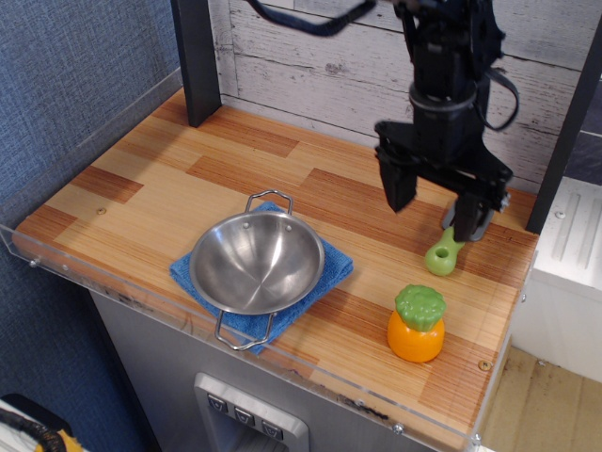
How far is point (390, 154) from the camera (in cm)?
40.3
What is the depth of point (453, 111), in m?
0.336
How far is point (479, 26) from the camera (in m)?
0.300
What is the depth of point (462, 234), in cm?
39.6
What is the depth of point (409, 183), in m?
0.430
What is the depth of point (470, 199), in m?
0.367
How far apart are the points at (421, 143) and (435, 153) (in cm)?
1.1
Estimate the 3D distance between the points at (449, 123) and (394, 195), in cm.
8.7
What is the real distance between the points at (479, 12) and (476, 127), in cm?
9.6
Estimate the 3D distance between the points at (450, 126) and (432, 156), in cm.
3.0
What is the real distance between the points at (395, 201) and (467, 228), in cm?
6.1
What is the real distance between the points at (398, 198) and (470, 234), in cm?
6.3
